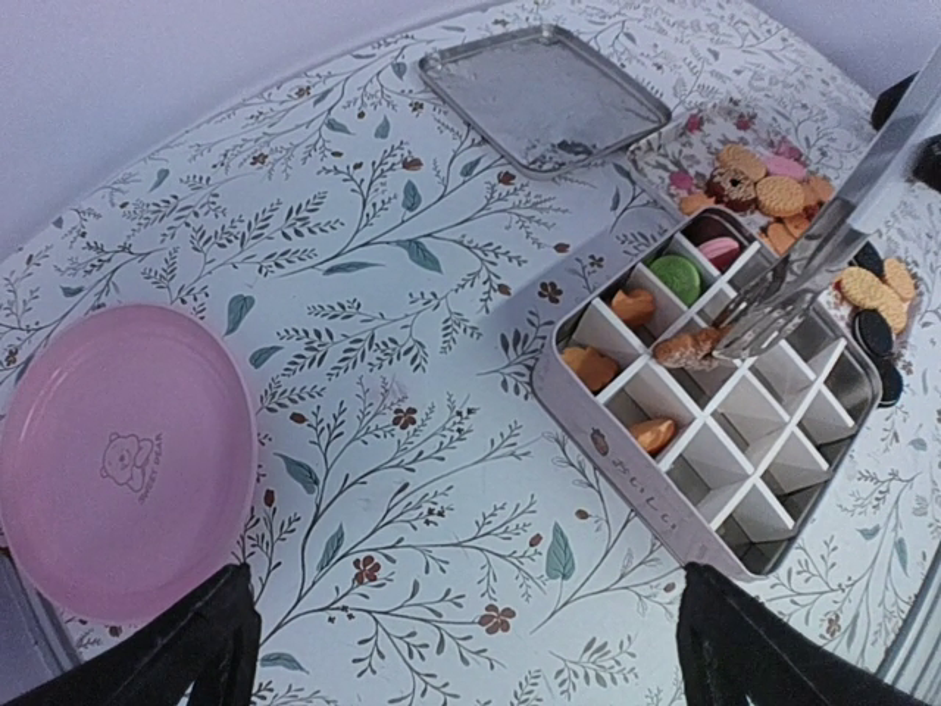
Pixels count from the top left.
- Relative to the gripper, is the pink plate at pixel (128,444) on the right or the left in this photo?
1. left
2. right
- 1
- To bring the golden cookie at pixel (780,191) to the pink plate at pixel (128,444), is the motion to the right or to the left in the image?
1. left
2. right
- 1
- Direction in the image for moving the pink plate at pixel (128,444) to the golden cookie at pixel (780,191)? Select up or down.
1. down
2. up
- 2
